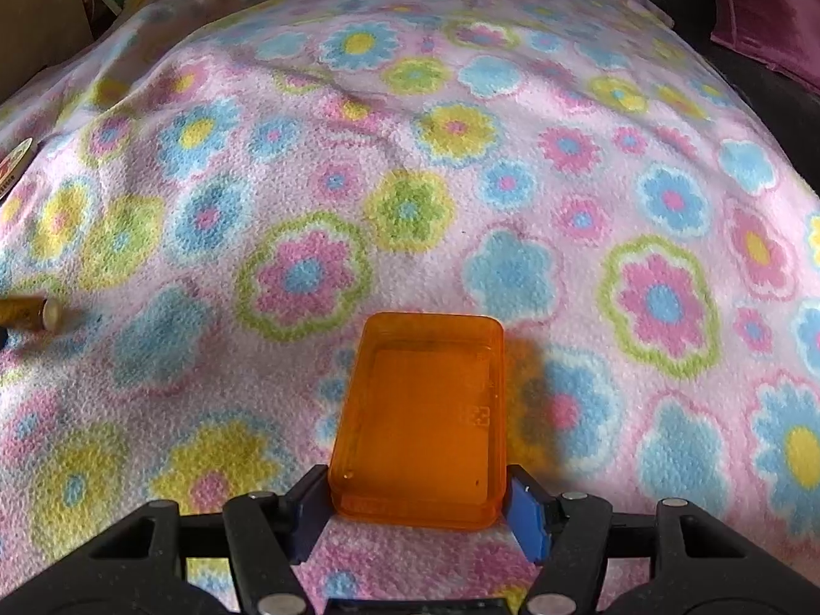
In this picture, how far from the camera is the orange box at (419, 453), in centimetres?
14.5 centimetres
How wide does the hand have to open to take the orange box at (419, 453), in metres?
0.052 metres
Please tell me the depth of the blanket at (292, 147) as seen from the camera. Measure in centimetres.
24.9 centimetres
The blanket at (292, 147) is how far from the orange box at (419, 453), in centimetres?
20.3 centimetres
